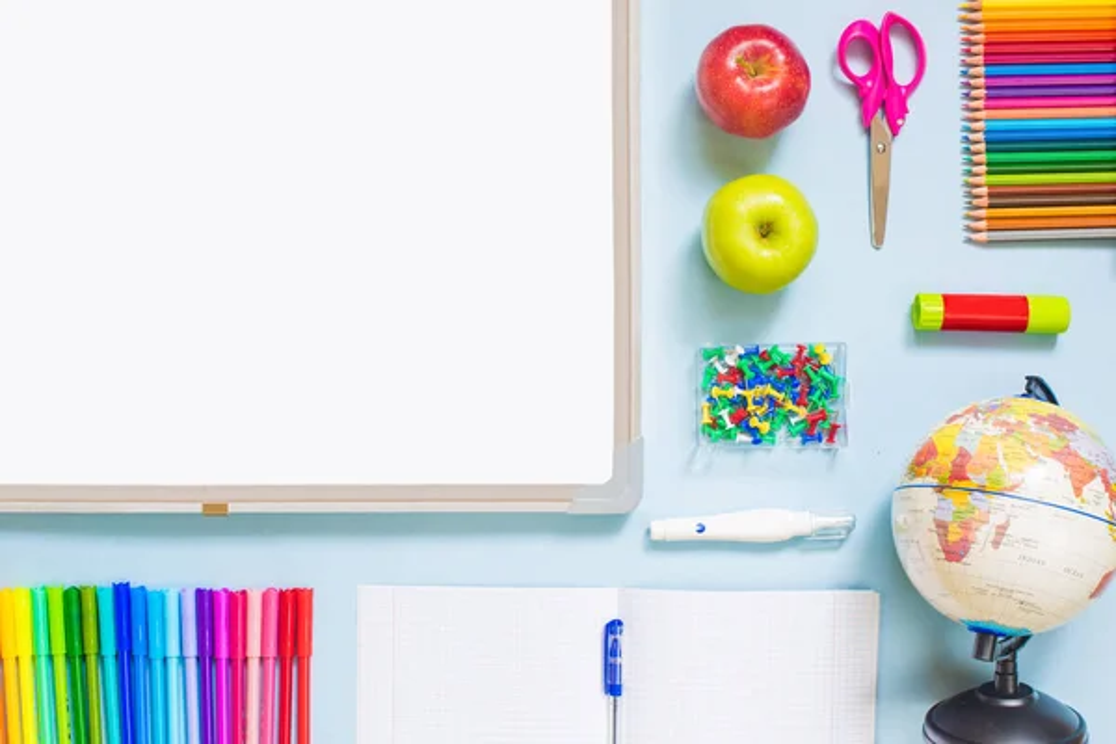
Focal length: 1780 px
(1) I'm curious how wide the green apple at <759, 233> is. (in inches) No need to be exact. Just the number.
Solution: 3
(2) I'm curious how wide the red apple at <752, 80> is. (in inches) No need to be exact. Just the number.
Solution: 3
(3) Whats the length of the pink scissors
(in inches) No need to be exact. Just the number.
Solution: 6
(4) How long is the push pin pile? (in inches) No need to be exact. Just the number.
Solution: 4
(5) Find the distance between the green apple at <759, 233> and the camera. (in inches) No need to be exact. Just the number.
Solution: 43
